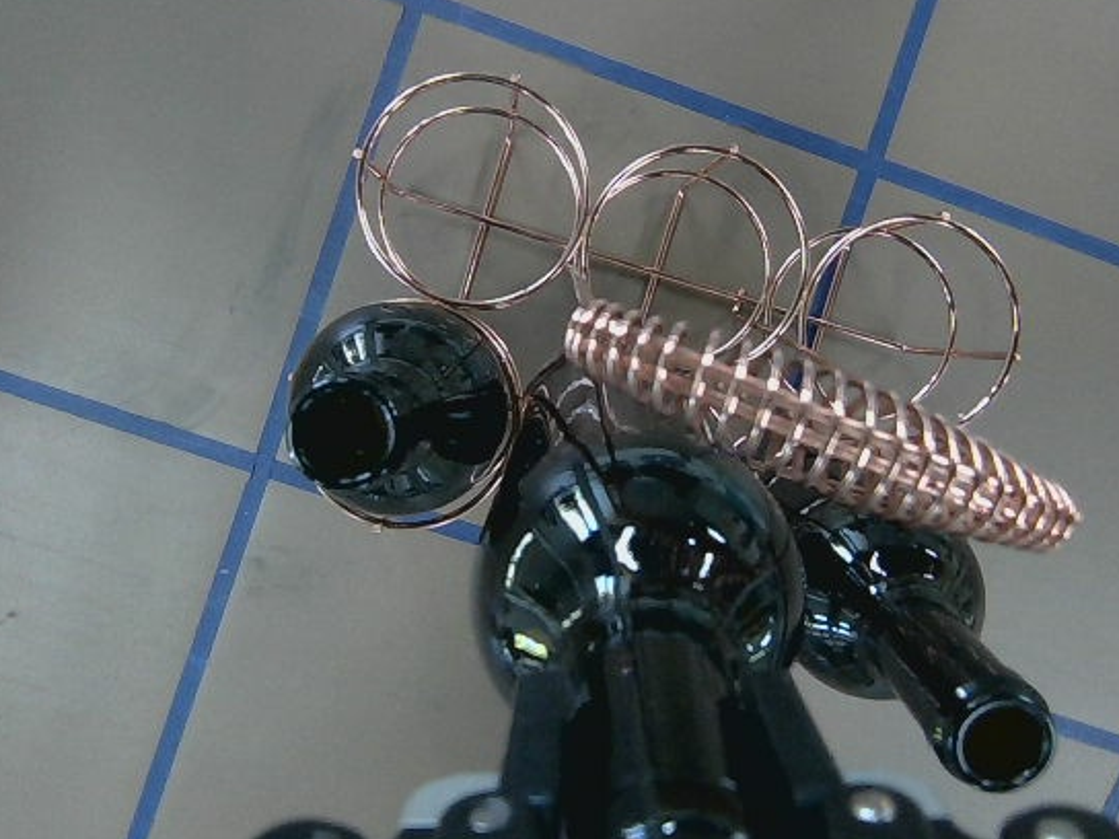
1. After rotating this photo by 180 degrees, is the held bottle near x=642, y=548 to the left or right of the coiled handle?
right
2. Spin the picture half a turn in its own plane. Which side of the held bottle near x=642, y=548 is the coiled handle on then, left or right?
left
